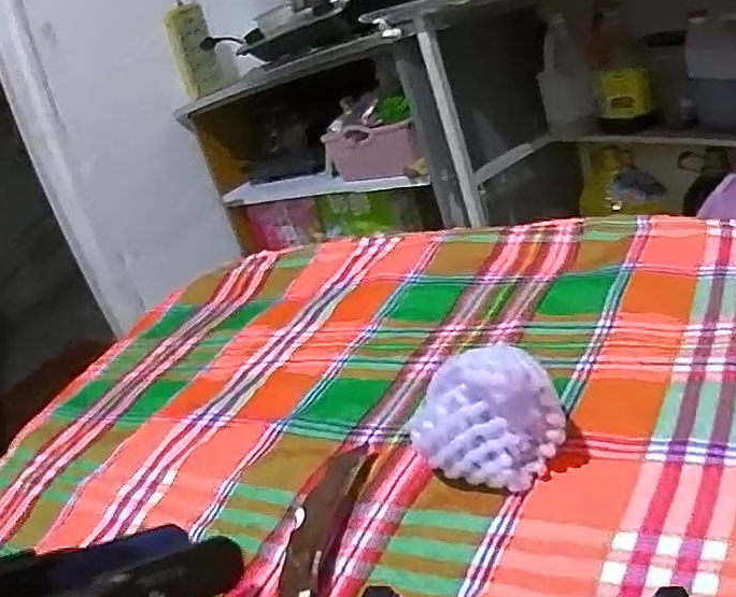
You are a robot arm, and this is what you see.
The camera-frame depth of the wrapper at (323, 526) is 27.9 centimetres.
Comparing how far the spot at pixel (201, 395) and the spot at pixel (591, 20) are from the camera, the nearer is the spot at pixel (201, 395).
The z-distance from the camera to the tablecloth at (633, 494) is 23.7 centimetres.
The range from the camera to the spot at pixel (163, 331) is 62.3 centimetres.
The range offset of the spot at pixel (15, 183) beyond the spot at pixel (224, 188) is 112.3 centimetres.
